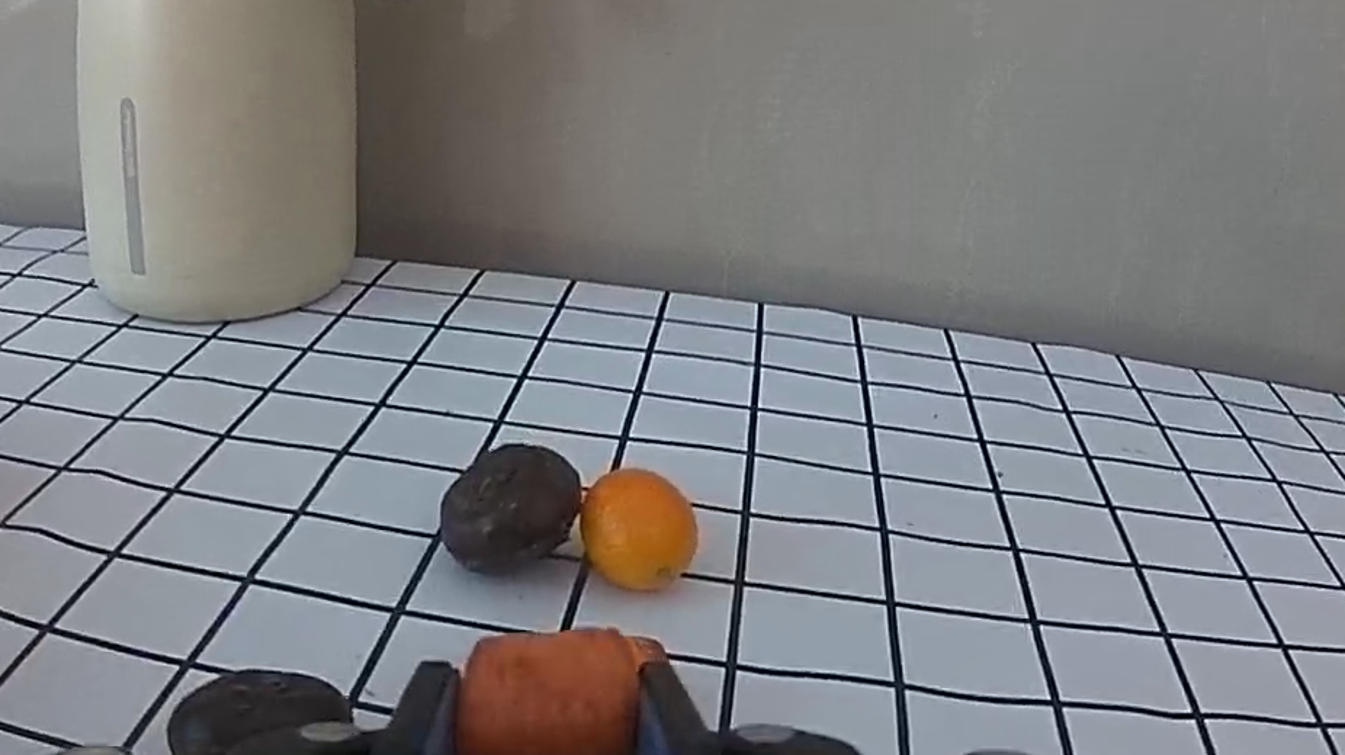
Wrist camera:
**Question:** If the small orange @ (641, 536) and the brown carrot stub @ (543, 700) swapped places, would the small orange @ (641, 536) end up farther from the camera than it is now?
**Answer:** no

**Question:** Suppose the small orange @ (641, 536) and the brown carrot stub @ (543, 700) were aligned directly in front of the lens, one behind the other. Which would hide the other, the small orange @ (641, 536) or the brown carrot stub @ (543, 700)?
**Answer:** the brown carrot stub

